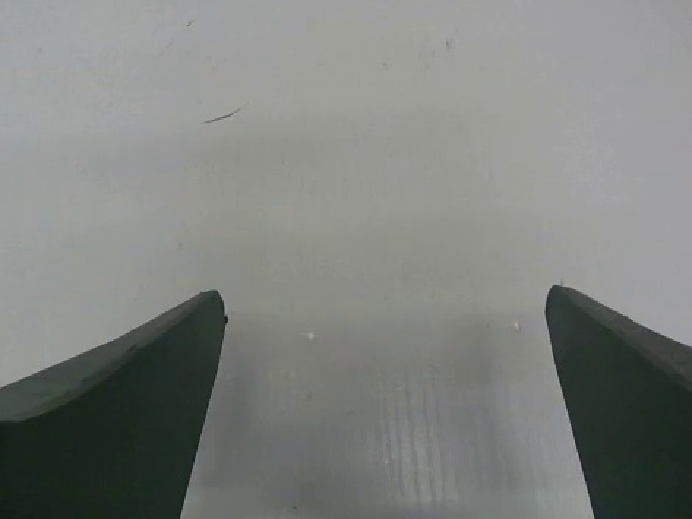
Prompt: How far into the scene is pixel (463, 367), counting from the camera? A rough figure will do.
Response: 19 centimeters

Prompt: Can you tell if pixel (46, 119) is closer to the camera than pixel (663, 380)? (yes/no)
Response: no

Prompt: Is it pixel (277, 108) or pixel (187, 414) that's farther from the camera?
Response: pixel (277, 108)

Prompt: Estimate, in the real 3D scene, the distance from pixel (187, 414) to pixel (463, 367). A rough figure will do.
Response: 10 centimeters

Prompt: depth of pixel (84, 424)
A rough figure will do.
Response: 9 centimeters

